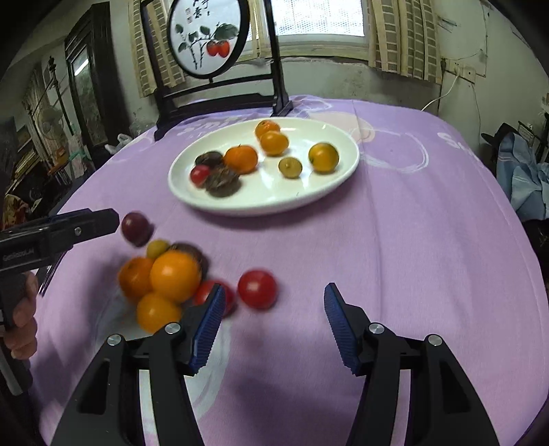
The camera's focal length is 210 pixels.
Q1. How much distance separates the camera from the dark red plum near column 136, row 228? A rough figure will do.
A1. 200 millimeters.

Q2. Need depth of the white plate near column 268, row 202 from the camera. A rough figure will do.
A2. 179 millimeters.

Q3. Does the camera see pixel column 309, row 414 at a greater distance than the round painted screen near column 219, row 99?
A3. No.

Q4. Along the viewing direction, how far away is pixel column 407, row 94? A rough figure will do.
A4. 705 millimeters.

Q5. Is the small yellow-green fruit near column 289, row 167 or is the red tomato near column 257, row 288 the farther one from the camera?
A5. The small yellow-green fruit.

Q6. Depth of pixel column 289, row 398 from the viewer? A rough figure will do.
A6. 108 millimeters.

